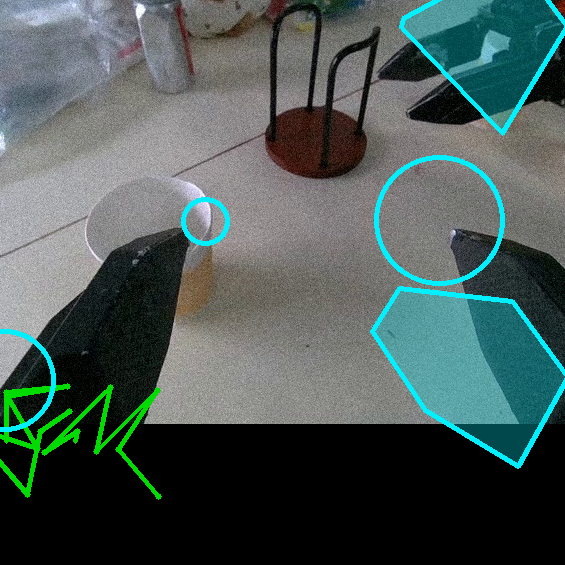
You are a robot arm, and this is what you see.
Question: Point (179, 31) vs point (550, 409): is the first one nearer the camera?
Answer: No

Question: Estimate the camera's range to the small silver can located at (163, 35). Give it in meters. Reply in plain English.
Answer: The distance between the camera and the small silver can located at (163, 35) comes out to 0.377 metres.

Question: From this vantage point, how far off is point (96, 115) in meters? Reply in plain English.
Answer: The scene depth at point (96, 115) is 0.420 metres.

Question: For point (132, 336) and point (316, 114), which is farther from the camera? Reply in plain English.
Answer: Of the two, point (132, 336) and point (316, 114), the farther is point (316, 114).

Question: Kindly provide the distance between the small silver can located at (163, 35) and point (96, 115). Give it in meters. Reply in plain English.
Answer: Point (96, 115) lies at a distance from the small silver can located at (163, 35) of about 0.121 metres.

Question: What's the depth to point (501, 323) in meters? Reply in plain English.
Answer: Point (501, 323) sits 0.079 metres from the camera.

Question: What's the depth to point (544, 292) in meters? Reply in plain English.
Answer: From the lens, point (544, 292) is about 0.066 metres away.

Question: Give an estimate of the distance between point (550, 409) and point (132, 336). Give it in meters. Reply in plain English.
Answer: The straight-line distance between point (550, 409) and point (132, 336) is 0.075 metres.

